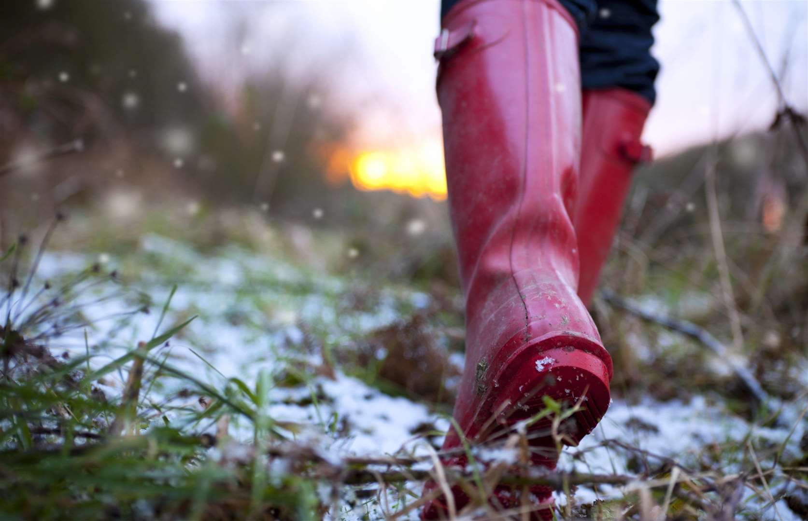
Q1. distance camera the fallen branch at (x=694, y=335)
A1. 111.9 centimeters

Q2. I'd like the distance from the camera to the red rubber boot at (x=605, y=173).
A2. 90.7 centimeters

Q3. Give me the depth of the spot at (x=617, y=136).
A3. 89.5 centimeters

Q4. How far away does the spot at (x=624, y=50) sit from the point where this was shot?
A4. 88.7 centimeters

